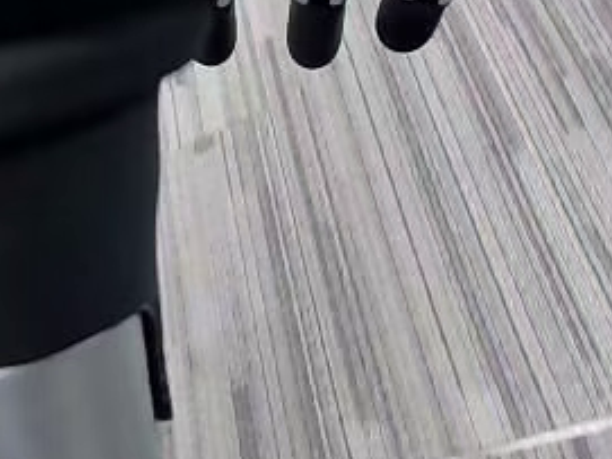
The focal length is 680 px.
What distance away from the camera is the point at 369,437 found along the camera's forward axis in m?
0.674

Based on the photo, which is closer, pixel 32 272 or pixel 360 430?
pixel 32 272

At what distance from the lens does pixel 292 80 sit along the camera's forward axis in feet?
3.033

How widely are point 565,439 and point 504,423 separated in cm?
4.9

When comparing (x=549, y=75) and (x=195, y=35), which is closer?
(x=195, y=35)

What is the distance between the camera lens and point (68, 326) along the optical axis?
0.063m

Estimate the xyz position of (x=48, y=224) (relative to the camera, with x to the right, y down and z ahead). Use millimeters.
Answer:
(-23, 0, 57)

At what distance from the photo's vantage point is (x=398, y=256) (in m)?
0.754

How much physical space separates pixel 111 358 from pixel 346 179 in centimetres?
76.4

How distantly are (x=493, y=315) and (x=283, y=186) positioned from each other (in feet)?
0.961

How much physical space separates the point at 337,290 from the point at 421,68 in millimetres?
297

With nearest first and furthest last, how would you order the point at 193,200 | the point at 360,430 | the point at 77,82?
the point at 77,82, the point at 360,430, the point at 193,200

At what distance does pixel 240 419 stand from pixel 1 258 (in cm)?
70.0

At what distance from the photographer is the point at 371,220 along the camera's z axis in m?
0.787

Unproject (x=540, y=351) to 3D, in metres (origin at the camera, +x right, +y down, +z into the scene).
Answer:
(0.210, 0.111, 0.664)

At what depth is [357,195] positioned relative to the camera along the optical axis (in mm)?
808

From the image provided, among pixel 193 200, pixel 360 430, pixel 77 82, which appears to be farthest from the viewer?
pixel 193 200

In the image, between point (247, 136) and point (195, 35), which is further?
point (247, 136)

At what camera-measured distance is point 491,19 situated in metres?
0.856

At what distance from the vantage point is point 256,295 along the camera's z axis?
79.2 cm

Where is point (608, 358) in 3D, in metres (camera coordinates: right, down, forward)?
(0.261, 0.113, 0.645)

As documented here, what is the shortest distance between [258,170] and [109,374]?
2.669 feet

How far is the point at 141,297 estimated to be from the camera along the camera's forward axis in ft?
0.232
